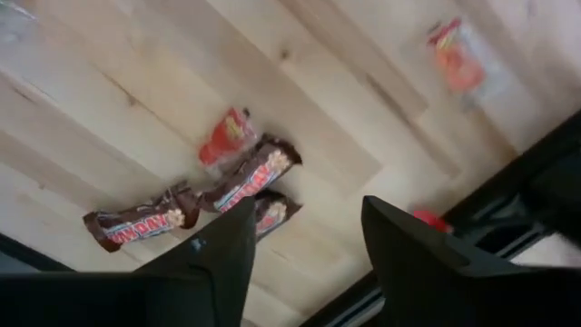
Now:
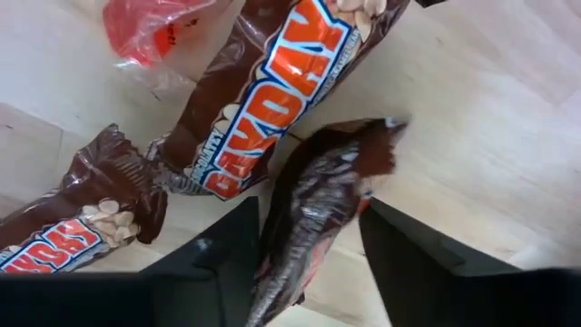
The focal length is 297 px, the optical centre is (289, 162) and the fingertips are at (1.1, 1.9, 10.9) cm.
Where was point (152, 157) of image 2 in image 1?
[199, 195]
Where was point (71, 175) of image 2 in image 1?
[164, 197]
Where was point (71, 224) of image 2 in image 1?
[159, 217]
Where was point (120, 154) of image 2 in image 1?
[184, 192]
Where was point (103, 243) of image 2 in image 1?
[169, 226]
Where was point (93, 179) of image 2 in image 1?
[172, 200]
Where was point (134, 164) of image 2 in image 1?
[189, 197]
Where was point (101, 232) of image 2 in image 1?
[169, 222]
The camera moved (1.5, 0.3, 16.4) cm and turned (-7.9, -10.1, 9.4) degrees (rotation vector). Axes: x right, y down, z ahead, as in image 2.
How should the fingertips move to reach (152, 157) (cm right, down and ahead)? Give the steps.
Match in image 1: (199, 195)
Lens distortion: small
Without the rotation = (199, 195) rotated by (7.9, 10.1, -9.4) degrees = (257, 163)
Shift in x = 257 - 152 = 105 px
Pixels from centre = 257 - 289 = -32 px
Depth = (focal length * move right - pixels from centre * move ahead) / shift = (297 * 1.5 - (-32) * 16.4) / 105 = (445.5 - (-524.8)) / 105 = 970.3 / 105 = 9.2 cm
Right of the camera = (x - centre x) * depth / focal length = (152 - 289) * 9.2 / 297 = -4.2 cm
Down from the camera = (y - centre y) * depth / focal length = (157 - 162) * 9.2 / 297 = -0.2 cm
Offset = (right, down, depth) - fingertips = (-4.2, -0.2, 9.2) - (1.1, 1.9, 10.9) = (-5.3, -2.1, -1.7) cm
Between the fingers? no
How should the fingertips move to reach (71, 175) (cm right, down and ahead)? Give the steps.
Match in image 1: (164, 197)
Lens distortion: small
Without the rotation = (164, 197) rotated by (7.9, 10.1, -9.4) degrees = (226, 170)
Shift in x = 226 - 71 = 155 px
Pixels from centre = 226 - 289 = -63 px
Depth = (focal length * move right - pixels from centre * move ahead) / shift = (297 * 1.5 - (-63) * 16.4) / 155 = (445.5 - (-1033.2)) / 155 = 1478.7 / 155 = 9.5 cm
Right of the camera = (x - centre x) * depth / focal length = (71 - 289) * 9.5 / 297 = -7.0 cm
Down from the camera = (y - centre y) * depth / focal length = (175 - 162) * 9.5 / 297 = 0.4 cm
Offset = (right, down, depth) - fingertips = (-7.0, 0.4, 9.5) - (1.1, 1.9, 10.9) = (-8.1, -1.5, -1.4) cm
Between the fingers? no
